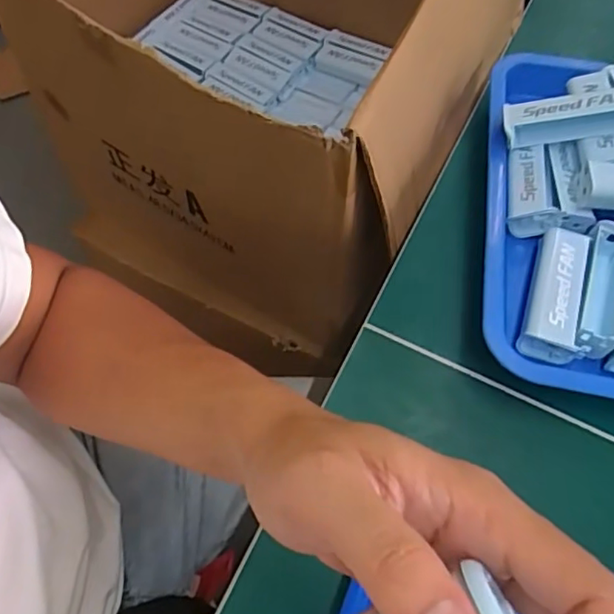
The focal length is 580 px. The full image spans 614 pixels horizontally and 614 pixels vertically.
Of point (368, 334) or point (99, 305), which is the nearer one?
point (99, 305)

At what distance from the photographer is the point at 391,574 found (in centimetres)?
15.0

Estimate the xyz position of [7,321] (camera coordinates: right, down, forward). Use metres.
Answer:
(-0.156, 0.007, 0.289)

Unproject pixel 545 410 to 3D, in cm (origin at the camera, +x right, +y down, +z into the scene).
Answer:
(16.5, 7.2, 42.5)

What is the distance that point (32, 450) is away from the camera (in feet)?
1.257

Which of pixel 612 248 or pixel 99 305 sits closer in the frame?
pixel 99 305

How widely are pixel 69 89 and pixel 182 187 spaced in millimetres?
149

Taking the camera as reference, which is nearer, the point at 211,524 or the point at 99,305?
the point at 99,305

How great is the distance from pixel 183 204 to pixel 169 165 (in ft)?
0.221

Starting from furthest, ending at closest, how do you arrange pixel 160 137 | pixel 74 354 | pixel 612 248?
pixel 160 137 → pixel 612 248 → pixel 74 354

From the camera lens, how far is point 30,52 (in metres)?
0.556

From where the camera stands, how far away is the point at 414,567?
15.1 centimetres

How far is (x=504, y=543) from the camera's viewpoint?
0.177 metres

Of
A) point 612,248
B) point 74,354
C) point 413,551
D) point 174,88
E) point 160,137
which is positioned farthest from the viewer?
point 160,137

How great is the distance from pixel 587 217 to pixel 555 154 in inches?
2.45

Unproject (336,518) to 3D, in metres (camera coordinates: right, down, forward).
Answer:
(0.007, 0.057, 0.161)

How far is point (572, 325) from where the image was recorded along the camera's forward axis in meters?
0.420

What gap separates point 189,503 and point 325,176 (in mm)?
324

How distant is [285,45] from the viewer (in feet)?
2.607

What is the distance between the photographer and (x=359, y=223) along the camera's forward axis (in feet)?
1.731

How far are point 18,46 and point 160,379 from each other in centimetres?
48.2

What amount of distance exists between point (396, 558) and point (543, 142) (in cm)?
42.6

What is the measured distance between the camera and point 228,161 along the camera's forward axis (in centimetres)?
48.7
